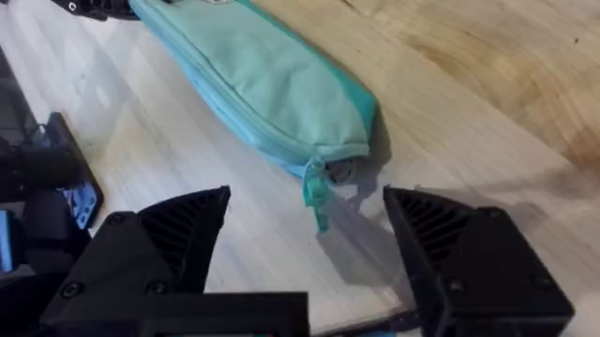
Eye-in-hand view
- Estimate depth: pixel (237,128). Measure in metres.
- Roughly 0.209m from the viewpoint.
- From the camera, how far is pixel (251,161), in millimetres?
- Maybe 323mm.
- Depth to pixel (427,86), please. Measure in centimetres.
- Roughly 23.3cm from the viewpoint.
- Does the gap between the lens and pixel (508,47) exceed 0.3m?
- No.
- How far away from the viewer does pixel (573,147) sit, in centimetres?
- I'd estimate 19.0cm.
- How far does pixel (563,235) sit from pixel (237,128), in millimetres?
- About 197mm, straight-line.
